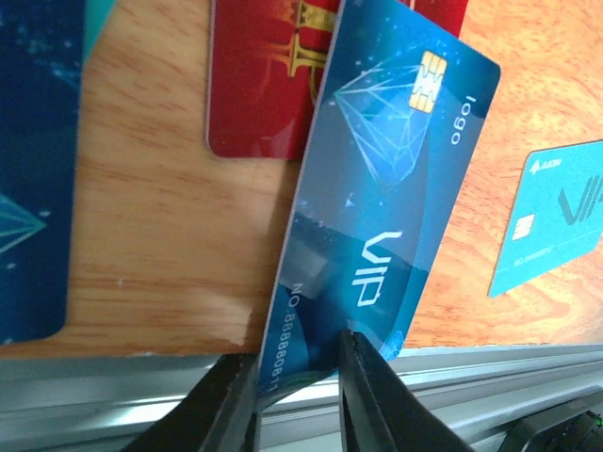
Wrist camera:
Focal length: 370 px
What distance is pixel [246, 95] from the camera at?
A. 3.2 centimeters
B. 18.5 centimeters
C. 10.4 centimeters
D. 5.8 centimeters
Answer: D
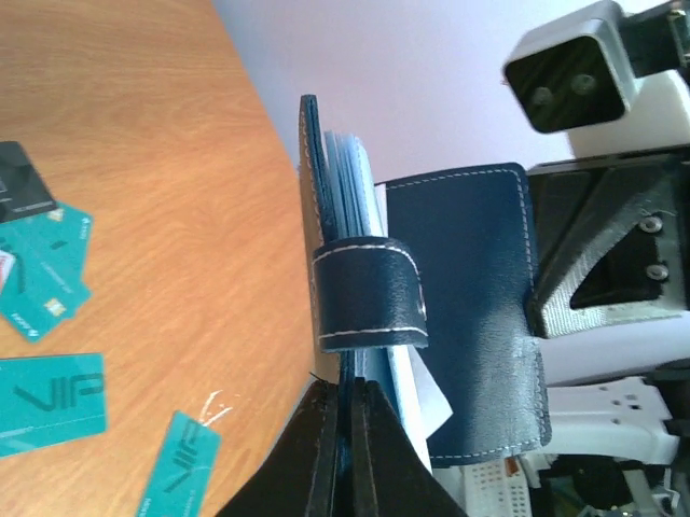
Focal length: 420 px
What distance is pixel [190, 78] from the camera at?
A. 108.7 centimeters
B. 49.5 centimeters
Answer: B
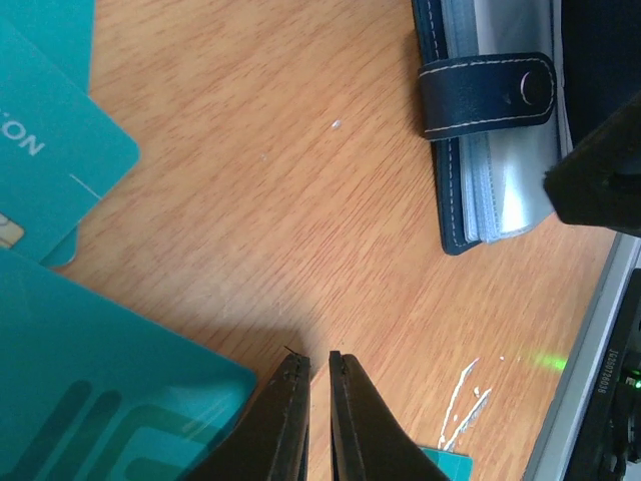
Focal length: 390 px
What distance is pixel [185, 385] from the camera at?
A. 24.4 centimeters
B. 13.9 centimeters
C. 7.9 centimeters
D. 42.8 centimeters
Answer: C
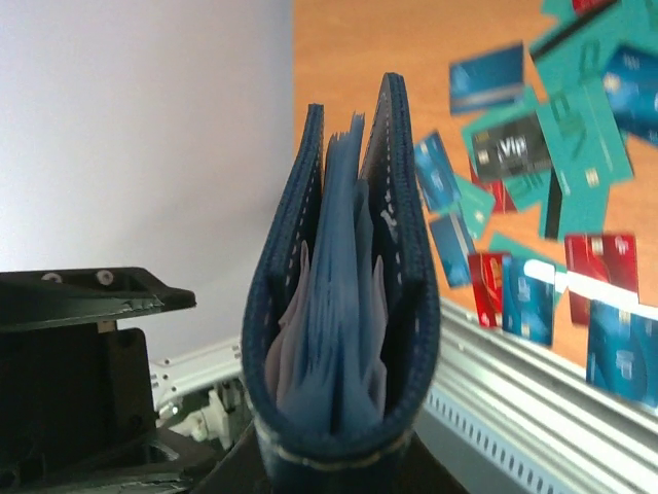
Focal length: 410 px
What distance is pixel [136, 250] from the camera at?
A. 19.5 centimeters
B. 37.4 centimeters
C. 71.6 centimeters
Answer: C
